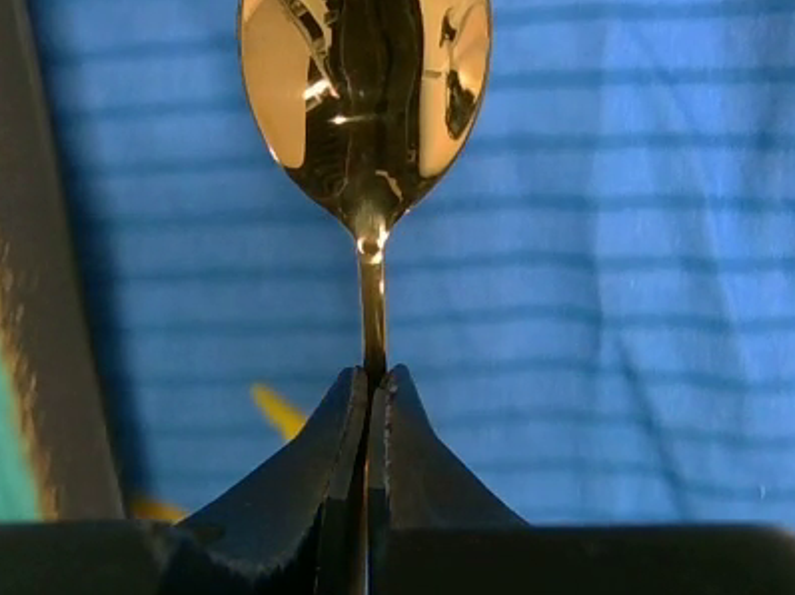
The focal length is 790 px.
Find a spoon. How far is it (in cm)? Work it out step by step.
Position in the image: (364, 14)
Opposite edges: (262, 134), (468, 134)
Size in pixels = 468 - 262 = 206 px
Physical size ≈ 3.3 cm
Depth = focal length × physical size / size in pixels = 790 × 3.3 / 206 = 12.7 cm
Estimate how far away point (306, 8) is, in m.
0.118
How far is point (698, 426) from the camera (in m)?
0.159
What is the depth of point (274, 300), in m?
0.165
